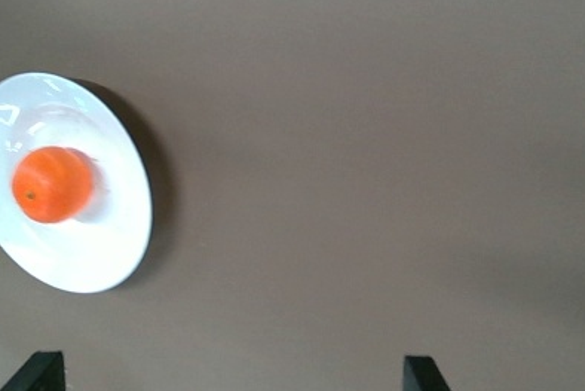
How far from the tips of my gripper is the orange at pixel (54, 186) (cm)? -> 41.7
